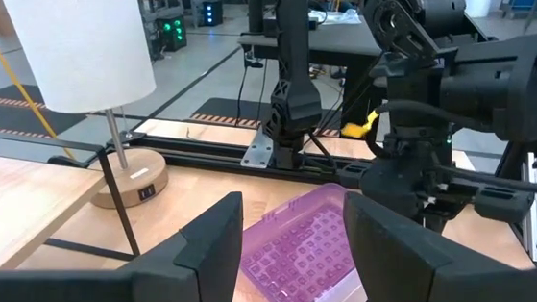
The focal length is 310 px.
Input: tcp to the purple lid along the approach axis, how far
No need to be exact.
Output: 24 cm more.
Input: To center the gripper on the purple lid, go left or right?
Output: That's right.
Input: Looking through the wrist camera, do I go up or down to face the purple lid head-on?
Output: It has to go down to point at the purple lid.
